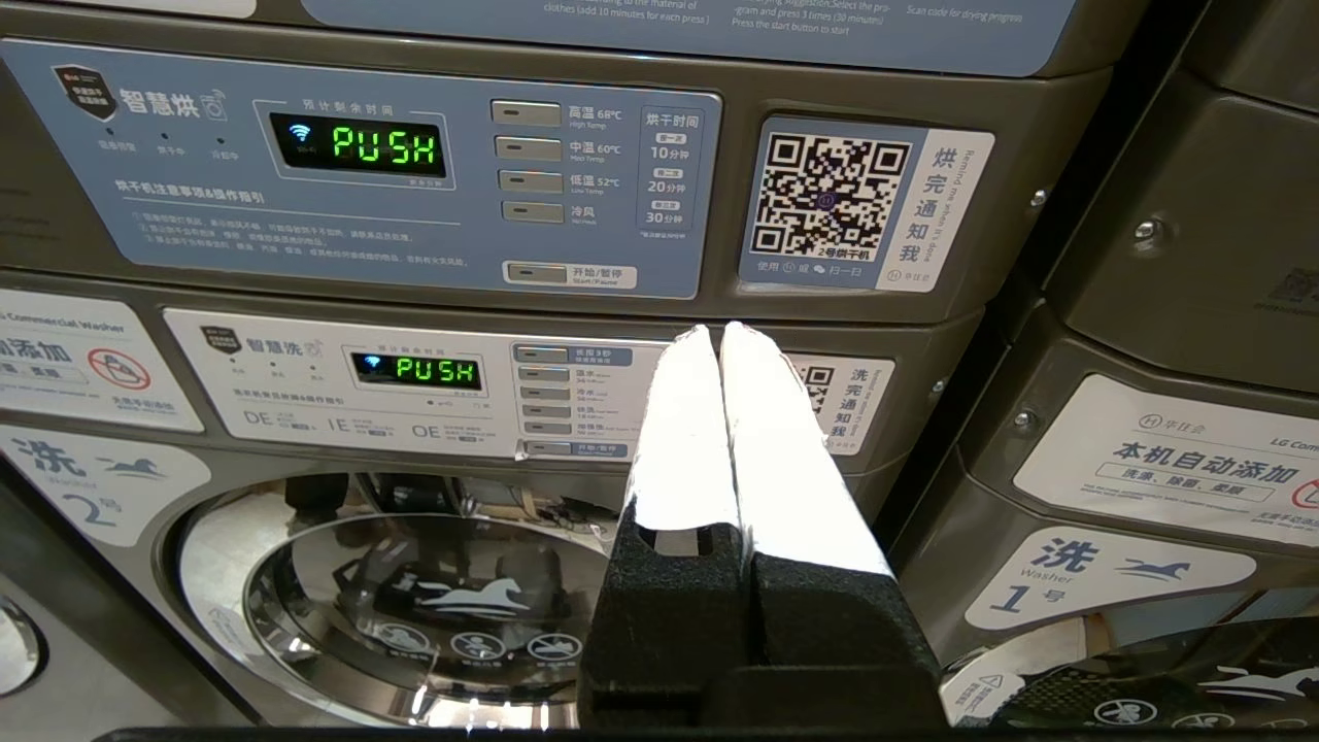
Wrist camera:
Prompt: The panel, length end to end?
A) 24 inches B) 11 inches
Response: B) 11 inches

Prompt: What's the camera depth reading for the panel?
A) 6 inches B) 8 inches C) 11 inches
Response: C) 11 inches

